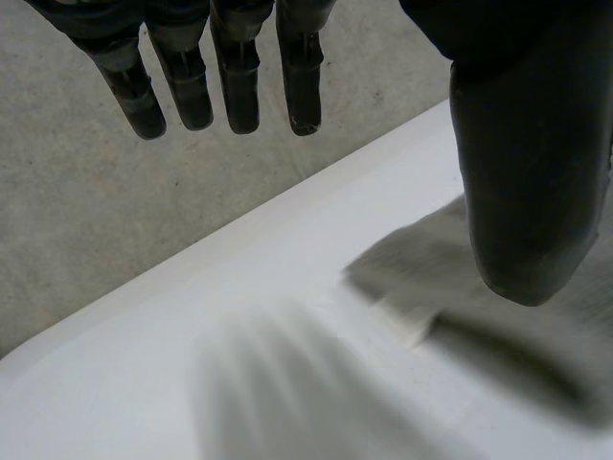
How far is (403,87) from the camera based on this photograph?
0.76 m

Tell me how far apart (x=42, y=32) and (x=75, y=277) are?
1.142 ft

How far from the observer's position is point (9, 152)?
514mm

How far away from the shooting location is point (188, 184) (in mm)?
621

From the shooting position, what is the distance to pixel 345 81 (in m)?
0.71

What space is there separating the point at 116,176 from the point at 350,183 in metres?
0.36

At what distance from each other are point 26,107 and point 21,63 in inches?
2.24

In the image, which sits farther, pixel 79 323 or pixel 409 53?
pixel 409 53

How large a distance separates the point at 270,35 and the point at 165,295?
45.8cm

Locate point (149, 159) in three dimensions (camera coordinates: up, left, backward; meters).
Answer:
(0.116, 0.248, -0.590)

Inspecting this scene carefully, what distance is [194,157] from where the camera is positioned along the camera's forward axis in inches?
24.34

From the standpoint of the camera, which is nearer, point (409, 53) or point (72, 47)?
point (72, 47)

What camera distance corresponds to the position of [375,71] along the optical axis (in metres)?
0.73

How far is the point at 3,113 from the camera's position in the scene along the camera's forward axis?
504 millimetres

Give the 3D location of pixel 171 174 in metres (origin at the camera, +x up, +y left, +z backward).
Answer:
(0.095, 0.219, -0.608)

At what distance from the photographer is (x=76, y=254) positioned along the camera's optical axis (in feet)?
1.87

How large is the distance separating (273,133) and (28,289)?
0.45 meters

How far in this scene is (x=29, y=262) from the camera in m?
0.55

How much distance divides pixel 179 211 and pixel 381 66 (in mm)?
474

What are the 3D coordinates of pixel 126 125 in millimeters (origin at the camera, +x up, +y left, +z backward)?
(164, 274, -568)

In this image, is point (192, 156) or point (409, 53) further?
point (409, 53)
